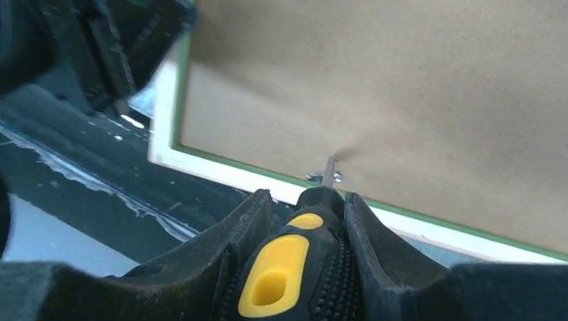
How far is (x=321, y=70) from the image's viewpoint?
0.243 metres

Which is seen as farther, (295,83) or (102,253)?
(102,253)

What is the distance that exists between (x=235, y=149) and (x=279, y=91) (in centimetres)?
5.4

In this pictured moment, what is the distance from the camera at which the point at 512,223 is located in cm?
24.1

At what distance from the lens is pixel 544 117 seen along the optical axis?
215 mm

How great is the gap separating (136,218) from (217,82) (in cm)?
14.0

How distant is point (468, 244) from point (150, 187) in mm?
240

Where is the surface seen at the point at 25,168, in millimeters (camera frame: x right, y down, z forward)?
(-213, 6, 344)

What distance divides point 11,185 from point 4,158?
0.024m

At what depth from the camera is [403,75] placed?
23.0 centimetres

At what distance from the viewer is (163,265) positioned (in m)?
0.078

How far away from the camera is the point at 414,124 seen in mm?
238

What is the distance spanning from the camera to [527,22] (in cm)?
20.2

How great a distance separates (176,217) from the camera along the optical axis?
0.322m

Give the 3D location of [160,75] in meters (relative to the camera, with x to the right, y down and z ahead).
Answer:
(-0.086, -0.060, 0.281)

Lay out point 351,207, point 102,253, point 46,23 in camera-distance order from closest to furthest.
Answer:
point 351,207
point 46,23
point 102,253

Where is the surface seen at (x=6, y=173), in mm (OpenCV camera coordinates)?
(-233, 11, 352)

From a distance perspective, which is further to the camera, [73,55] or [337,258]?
[73,55]

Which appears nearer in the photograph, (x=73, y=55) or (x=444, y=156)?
(x=73, y=55)

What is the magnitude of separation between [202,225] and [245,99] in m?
0.114

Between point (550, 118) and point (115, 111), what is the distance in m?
0.239

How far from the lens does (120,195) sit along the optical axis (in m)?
0.328

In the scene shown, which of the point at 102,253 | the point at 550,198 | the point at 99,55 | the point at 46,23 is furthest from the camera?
the point at 102,253
